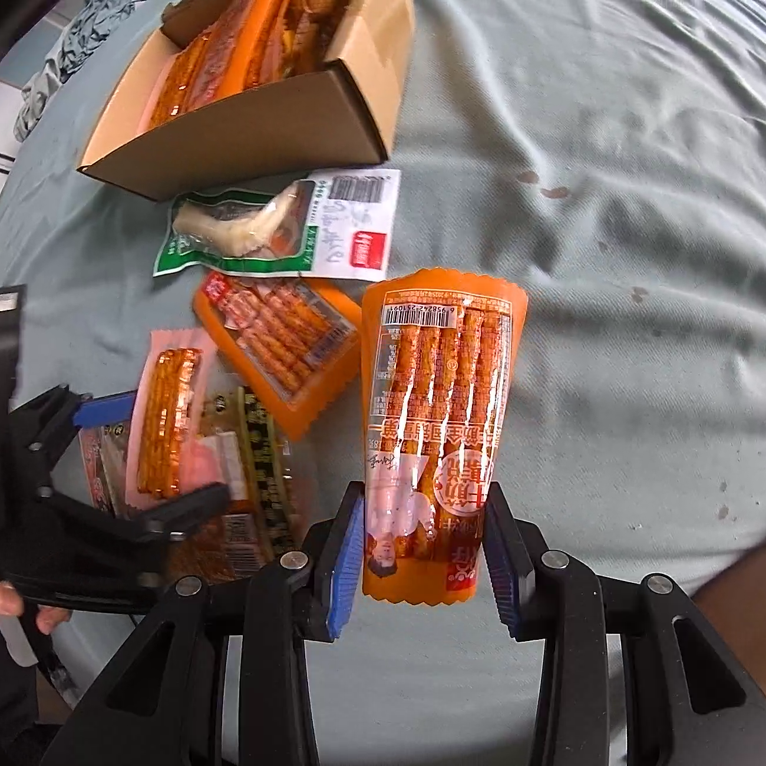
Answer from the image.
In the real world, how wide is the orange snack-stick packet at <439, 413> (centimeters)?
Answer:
3.9 cm.
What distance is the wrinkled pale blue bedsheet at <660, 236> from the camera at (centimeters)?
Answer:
14.5 cm.
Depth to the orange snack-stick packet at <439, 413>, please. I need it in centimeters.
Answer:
10.0 cm.
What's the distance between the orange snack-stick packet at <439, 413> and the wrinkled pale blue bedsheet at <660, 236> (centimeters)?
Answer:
14.5 cm.
